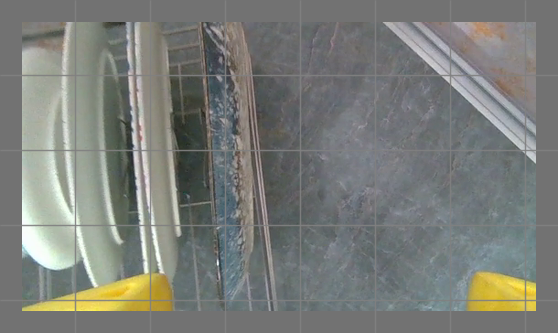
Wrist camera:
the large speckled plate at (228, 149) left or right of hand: Left.
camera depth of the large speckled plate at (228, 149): 170 mm.
